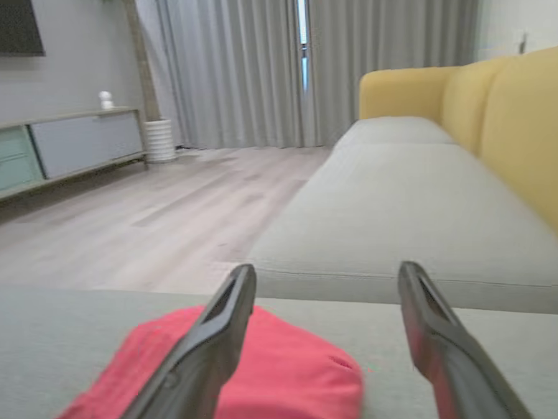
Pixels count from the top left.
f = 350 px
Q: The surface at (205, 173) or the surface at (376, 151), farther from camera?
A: I think the surface at (205, 173).
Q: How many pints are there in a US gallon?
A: Eight pints
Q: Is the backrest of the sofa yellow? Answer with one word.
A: Yes
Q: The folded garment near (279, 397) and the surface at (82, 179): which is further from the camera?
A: Looks like the surface at (82, 179).
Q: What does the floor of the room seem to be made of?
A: Wood or wood-look planks
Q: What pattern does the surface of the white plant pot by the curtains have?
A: Horizontal ridges
